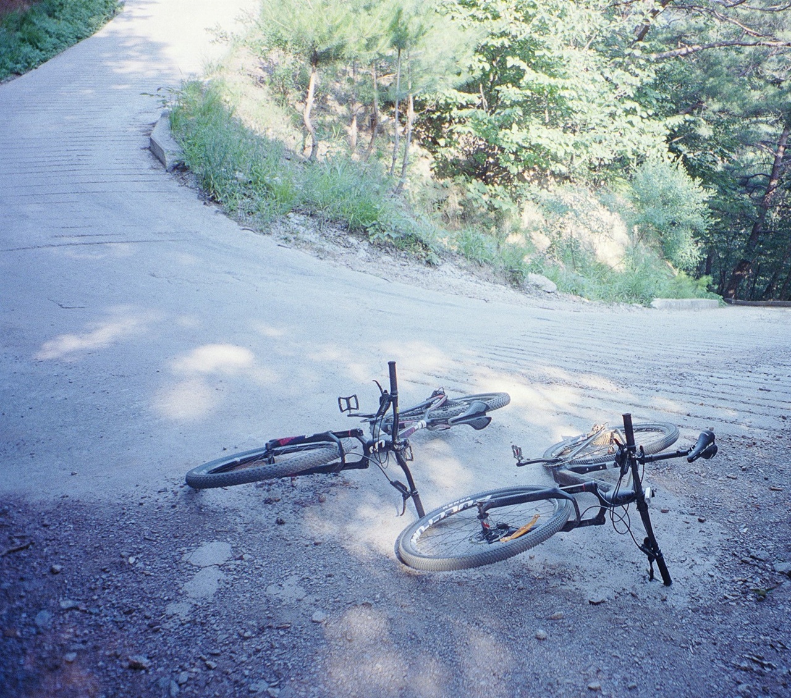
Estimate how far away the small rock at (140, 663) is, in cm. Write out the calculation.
Endpoints: (127, 662), (149, 663)
Actual span: about 9.0 cm
Apparent span = sqrt((149 - 127)^2 + (663 - 662)^2) = 22 px
Focal length: about 570 px
Depth = focal length * actual span / apparent span = 570 * 9.0 / 22 = 233.2 cm
